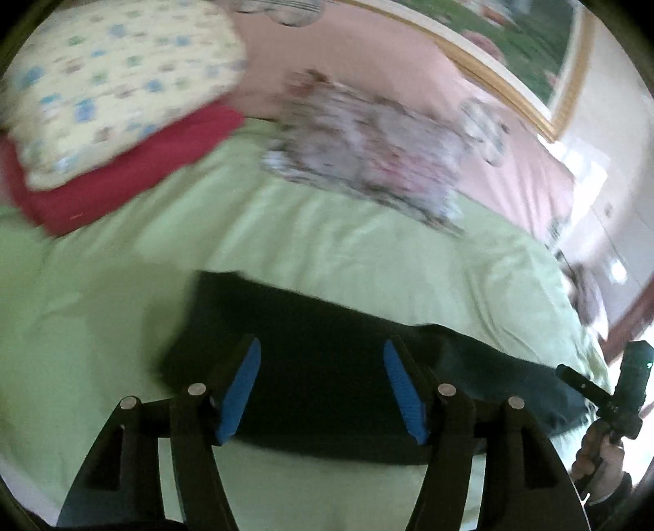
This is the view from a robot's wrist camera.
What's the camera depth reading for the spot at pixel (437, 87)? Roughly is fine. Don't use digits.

four hundred thirty millimetres

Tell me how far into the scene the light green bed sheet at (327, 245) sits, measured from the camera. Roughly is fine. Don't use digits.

three hundred fifty-three millimetres

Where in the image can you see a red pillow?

(135, 172)

